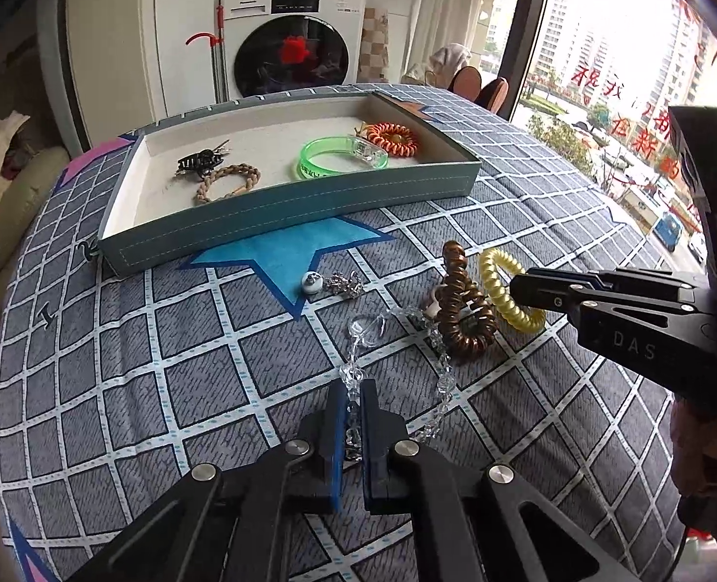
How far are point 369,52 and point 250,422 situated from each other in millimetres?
1572

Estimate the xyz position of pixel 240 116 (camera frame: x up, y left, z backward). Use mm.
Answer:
(207, 136, -292)

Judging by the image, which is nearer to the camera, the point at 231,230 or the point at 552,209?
the point at 231,230

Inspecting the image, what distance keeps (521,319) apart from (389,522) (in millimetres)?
119

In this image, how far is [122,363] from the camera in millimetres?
126

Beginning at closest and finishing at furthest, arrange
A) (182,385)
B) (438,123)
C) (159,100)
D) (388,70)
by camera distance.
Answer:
(182,385) → (438,123) → (159,100) → (388,70)

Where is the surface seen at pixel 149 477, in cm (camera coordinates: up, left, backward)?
(-8.2, 9.5, -9.2)

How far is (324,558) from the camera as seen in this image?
0.275 feet

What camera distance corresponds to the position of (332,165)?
25.3 cm

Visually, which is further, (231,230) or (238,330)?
(231,230)

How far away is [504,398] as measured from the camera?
0.136 meters

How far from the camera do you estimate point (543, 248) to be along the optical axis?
21.8cm

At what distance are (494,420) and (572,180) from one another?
0.403 metres

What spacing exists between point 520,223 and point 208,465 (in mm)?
275

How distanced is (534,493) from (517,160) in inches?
16.11

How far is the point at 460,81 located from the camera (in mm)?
806

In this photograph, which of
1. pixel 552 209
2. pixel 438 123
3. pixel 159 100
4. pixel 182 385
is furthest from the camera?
pixel 159 100

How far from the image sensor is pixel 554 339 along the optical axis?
0.163 meters

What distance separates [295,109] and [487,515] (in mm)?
396

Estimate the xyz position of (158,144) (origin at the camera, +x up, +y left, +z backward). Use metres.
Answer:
(0.175, 0.229, -0.264)

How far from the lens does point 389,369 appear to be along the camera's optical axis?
142mm

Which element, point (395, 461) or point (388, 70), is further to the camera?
point (388, 70)

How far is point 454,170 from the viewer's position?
22.0 centimetres
